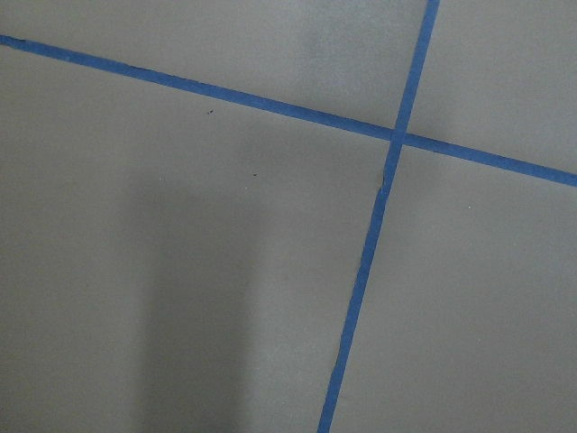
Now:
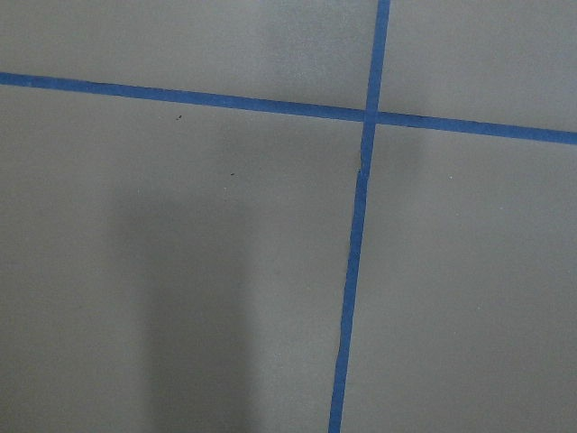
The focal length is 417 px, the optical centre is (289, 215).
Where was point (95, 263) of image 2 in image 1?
[107, 244]
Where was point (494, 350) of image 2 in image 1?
[489, 383]
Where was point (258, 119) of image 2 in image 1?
[287, 124]
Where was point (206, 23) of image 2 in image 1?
[249, 23]
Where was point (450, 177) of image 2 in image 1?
[468, 206]
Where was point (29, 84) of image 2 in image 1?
[67, 59]
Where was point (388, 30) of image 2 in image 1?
[427, 54]
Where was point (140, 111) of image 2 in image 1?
[172, 100]
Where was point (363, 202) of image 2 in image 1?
[380, 220]
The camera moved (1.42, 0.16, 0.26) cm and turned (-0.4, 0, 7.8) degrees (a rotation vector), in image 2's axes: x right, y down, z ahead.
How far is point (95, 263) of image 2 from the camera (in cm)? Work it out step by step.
Same point in image 1: (107, 244)
Lens distortion: small
With the camera's turn undone = (107, 244) rotated by (0.4, 0, -7.8) degrees = (113, 265)
Parallax in x = 113 - 95 = 18 px
Pixels from centre = 113 - 289 = -176 px
Depth = (focal length * move right - pixels from centre * move ahead) / parallax = (417 * 1.42 - (-176) * 0.26) / 18 = (592.14 - (-45.76)) / 18 = 637.9 / 18 = 35.4 cm
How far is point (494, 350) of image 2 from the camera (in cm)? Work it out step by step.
Same point in image 1: (489, 383)
Lens distortion: small
With the camera's turn undone = (489, 383) rotated by (0.4, 0, -7.8) degrees = (509, 351)
Parallax in x = 509 - 494 = 15 px
Pixels from centre = 509 - 289 = 220 px
Depth = (focal length * move right - pixels from centre * move ahead) / parallax = (417 * 1.42 - 220 * 0.26) / 15 = (592.14 - 57.2) / 15 = 534.94 / 15 = 35.7 cm
